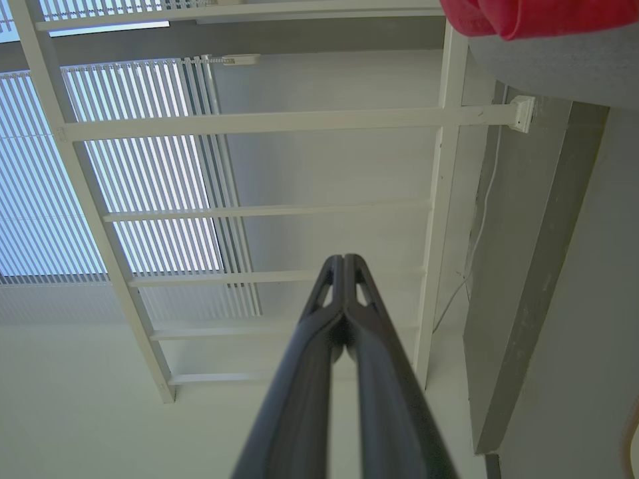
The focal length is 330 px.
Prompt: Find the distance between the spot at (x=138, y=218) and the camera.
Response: approx. 819 mm

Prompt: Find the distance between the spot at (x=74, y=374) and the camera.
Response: approx. 1180 mm

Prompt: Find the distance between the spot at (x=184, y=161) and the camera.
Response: approx. 899 mm

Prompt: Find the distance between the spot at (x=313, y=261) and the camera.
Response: approx. 1130 mm

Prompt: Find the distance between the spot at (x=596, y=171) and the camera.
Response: approx. 561 mm

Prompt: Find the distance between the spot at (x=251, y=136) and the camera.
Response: approx. 943 mm

